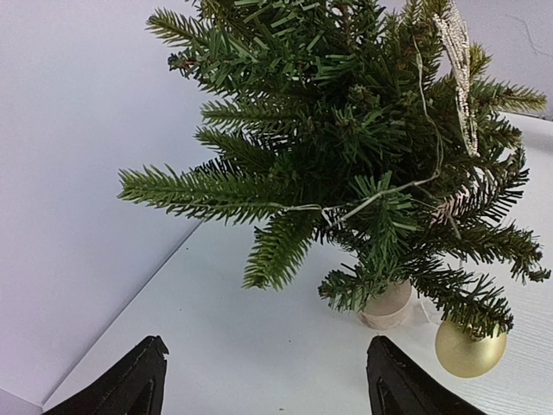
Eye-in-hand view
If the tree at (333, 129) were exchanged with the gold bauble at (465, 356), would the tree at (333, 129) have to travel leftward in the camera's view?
no
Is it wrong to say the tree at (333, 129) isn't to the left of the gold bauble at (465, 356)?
yes
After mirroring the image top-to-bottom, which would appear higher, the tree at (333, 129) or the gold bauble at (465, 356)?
the gold bauble
